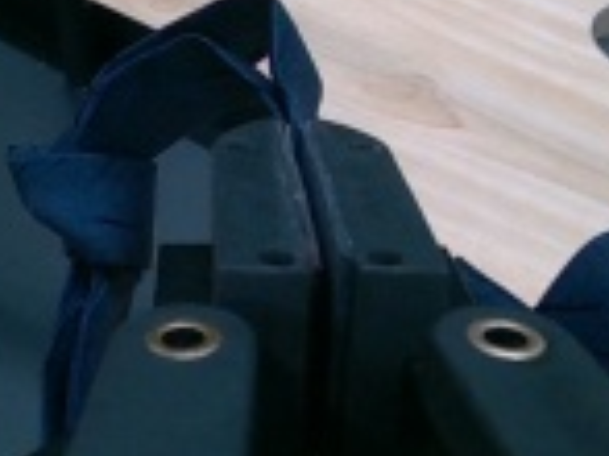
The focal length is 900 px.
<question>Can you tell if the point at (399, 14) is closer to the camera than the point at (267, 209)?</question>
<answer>No.</answer>
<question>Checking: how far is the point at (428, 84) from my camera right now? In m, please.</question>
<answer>0.335</answer>
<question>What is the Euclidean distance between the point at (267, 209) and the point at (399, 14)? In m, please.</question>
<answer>0.285</answer>
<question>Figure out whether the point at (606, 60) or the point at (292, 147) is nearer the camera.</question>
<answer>point at (292, 147)</answer>
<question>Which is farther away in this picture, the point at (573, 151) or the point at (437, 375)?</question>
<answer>point at (573, 151)</answer>
